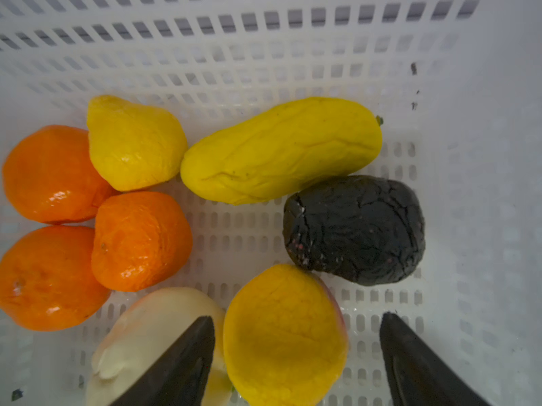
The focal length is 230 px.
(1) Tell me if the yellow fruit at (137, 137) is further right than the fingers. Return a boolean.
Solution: False
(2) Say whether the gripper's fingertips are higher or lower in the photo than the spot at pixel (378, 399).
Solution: Higher
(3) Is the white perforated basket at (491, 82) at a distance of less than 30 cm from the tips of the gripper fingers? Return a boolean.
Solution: True
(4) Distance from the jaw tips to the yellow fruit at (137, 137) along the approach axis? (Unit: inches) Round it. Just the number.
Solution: 3
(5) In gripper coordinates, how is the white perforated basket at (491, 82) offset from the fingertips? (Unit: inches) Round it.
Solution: 4 to the right, 3 up, 3 forward
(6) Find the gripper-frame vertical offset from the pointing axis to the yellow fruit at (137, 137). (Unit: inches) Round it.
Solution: 2 up
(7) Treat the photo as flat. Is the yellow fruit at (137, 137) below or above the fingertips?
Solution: Above
